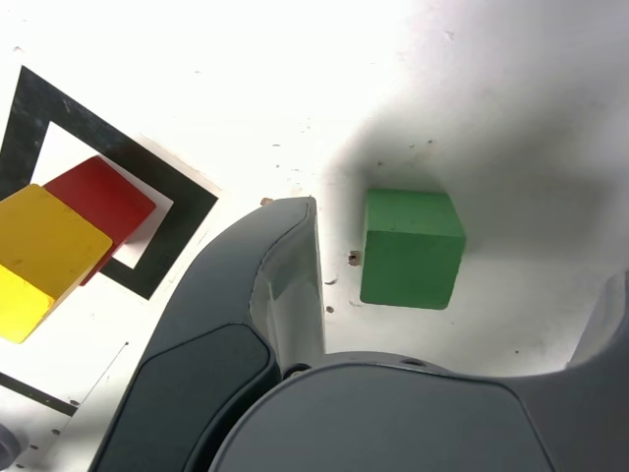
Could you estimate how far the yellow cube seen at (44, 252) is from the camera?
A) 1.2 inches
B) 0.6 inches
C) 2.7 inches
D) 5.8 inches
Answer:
D
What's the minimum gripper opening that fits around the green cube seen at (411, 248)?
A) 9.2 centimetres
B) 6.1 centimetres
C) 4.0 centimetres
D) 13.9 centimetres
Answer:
C
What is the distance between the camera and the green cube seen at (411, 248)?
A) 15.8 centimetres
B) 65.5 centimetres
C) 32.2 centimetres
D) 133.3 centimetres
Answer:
A
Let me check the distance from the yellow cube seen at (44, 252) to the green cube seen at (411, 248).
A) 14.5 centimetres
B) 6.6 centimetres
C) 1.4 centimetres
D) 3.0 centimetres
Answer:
A
